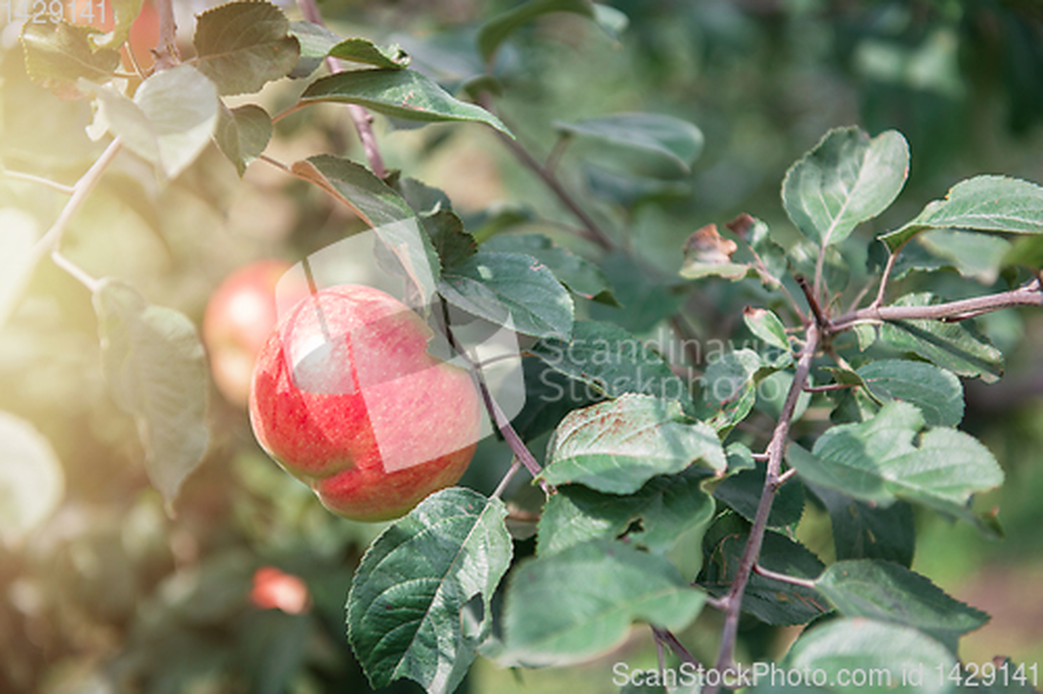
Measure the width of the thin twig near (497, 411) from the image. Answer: about 0.4 centimeters
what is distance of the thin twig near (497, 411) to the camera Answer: about 32.0 centimeters
